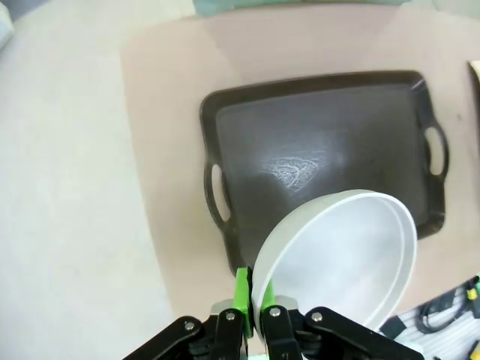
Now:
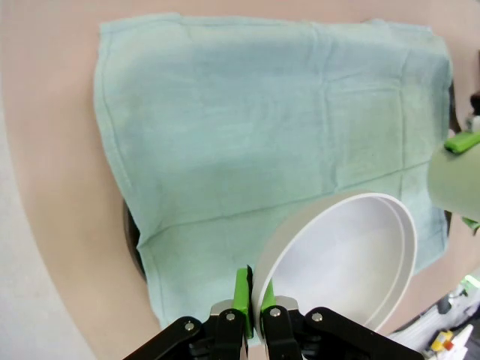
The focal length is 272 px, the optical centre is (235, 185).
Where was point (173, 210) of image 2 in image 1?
[216, 181]
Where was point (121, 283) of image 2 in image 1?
[182, 228]
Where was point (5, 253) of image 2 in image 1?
[110, 207]
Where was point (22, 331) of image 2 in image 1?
[107, 266]
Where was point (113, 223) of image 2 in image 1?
[181, 189]
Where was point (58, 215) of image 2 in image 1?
[149, 183]
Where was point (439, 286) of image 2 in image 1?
[450, 271]
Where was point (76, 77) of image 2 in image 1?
[162, 109]
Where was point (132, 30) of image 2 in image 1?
[190, 84]
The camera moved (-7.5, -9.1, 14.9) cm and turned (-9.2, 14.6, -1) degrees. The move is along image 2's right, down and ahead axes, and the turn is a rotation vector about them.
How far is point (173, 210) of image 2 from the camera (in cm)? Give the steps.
Same point in image 1: (216, 181)
Lens distortion: small
With the camera's turn undone = (216, 181) rotated by (9.2, -14.6, 1) degrees = (143, 134)
Disparity in y = 134 - 210 = -76 px
Pixels from centre = 134 - 185 = -51 px
Depth = (focal length * move down - pixels from centre * move ahead) / disparity = (272 * (-9.1) - (-51) * 14.9) / (-76) = (-2475.2 - (-759.9)) / (-76) = -1715.3 / (-76) = 22.6 cm
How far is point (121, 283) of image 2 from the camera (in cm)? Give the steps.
Same point in image 1: (182, 228)
Lens distortion: too large to triangulate
Depth ~ 22.3 cm
